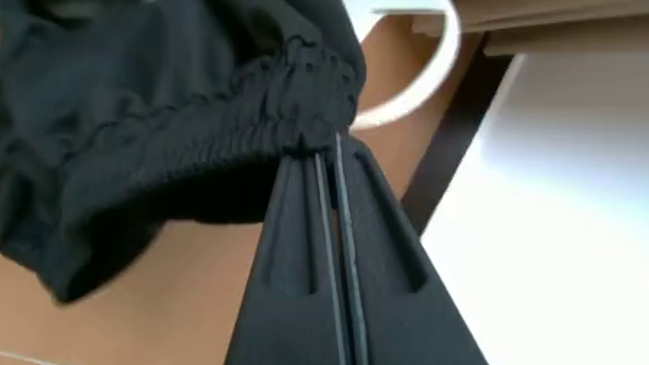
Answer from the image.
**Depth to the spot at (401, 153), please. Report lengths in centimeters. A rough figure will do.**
It's about 85 centimeters away.

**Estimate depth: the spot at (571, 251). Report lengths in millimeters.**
Roughly 596 millimeters from the viewpoint.

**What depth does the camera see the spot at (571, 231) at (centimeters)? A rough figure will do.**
Looks like 61 centimeters.

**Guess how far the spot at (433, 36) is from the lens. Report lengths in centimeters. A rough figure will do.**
82 centimeters.

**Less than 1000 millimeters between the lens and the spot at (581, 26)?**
yes

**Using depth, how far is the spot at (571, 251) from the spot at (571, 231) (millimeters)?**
Looks like 27 millimeters.

